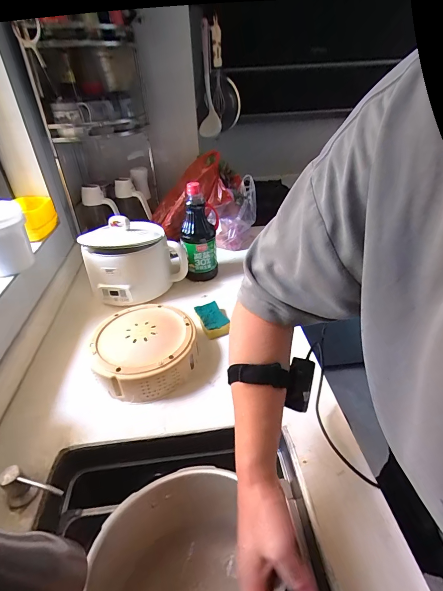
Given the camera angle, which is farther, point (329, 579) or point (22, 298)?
point (22, 298)

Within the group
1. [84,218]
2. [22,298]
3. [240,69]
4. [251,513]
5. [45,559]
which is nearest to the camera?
[45,559]

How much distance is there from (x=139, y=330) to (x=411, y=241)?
499mm

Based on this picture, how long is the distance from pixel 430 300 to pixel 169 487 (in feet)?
1.453

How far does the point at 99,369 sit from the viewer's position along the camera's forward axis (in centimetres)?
54.8

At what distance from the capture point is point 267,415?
0.364m

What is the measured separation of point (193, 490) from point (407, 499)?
337 mm

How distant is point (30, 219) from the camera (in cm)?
73.9

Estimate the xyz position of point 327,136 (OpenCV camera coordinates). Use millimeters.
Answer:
(506, -755, 1497)

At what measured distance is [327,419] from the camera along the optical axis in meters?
0.533

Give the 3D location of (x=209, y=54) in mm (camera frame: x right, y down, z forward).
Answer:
(-41, -801, 1045)

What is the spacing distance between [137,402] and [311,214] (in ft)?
1.476

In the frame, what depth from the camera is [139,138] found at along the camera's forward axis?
100.1 cm

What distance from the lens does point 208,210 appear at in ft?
3.296

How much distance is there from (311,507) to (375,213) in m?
0.396

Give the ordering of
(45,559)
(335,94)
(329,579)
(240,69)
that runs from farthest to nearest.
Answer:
(335,94) > (240,69) > (329,579) > (45,559)

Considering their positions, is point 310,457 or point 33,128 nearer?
point 310,457

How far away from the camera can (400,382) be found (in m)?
0.299

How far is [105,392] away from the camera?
57.1cm

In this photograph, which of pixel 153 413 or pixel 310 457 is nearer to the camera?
pixel 310 457

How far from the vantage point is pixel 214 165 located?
102.1 centimetres

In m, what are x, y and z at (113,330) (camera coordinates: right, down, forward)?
(-0.214, 0.069, 0.625)

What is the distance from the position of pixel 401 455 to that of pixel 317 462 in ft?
0.573
